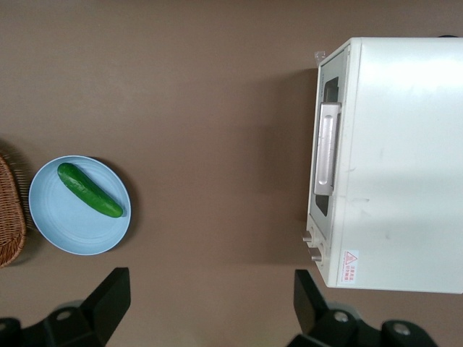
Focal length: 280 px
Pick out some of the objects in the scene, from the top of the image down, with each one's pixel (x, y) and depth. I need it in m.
- green cucumber: [74, 179]; 0.575 m
- white toaster oven: [385, 204]; 0.392 m
- light blue plate: [64, 220]; 0.629 m
- brown wicker basket: [13, 228]; 0.631 m

